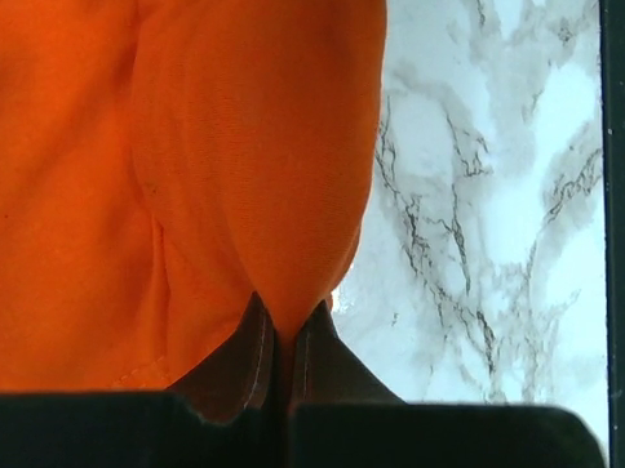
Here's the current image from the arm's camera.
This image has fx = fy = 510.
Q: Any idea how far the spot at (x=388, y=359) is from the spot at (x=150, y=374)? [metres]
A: 0.097 m
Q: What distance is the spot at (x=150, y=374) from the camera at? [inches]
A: 6.7 in
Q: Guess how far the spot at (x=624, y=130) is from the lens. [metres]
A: 0.235 m
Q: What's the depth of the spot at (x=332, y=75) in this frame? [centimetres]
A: 11.3 cm
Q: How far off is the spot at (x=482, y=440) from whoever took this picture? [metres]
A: 0.031 m
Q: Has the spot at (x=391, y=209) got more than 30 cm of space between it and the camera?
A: no
